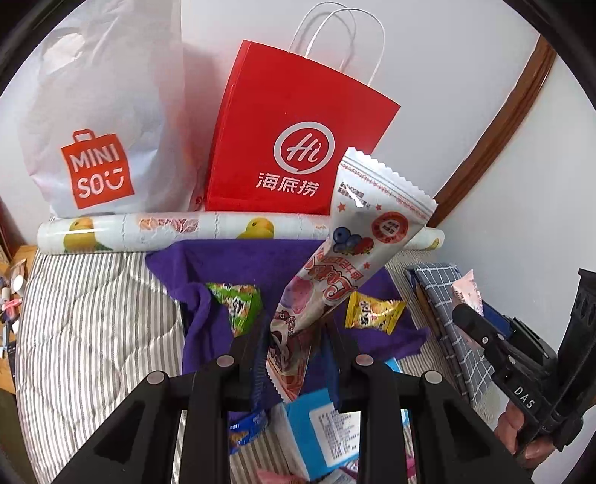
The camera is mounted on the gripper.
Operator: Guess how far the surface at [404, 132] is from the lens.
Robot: Its depth is about 44.3 centimeters.
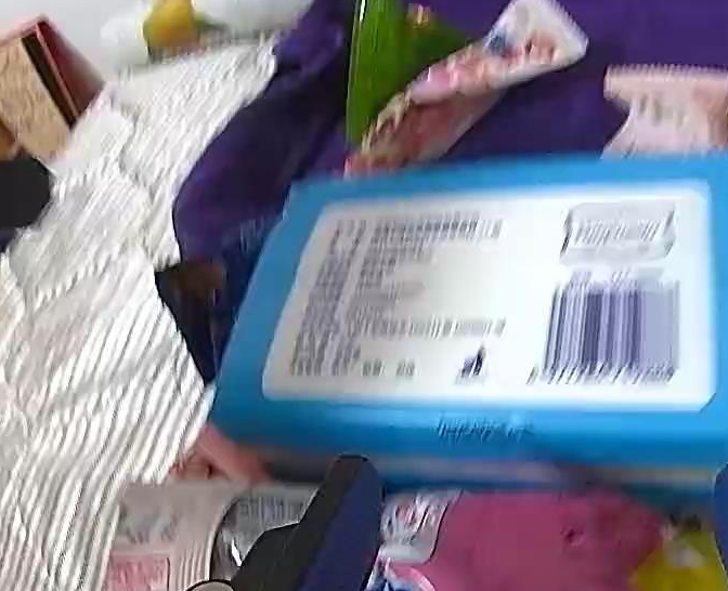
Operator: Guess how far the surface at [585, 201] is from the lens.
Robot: Its depth is about 16.6 centimeters.
